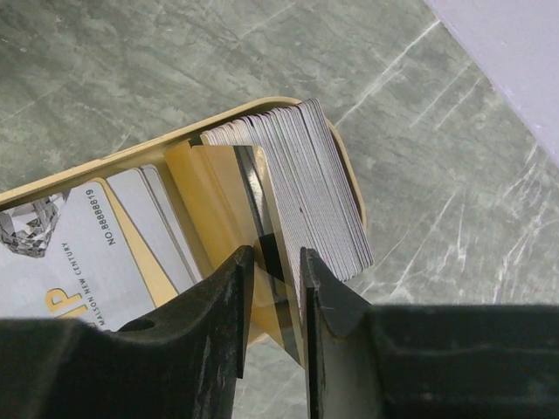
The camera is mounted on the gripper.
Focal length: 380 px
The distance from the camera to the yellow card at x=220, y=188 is 6 inches.
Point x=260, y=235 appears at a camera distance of 6 inches.
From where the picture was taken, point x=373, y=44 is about 10 inches away.
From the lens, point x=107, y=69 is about 7 inches away.
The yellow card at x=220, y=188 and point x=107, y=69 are 3 inches apart.
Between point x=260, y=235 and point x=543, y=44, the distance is 10 inches.
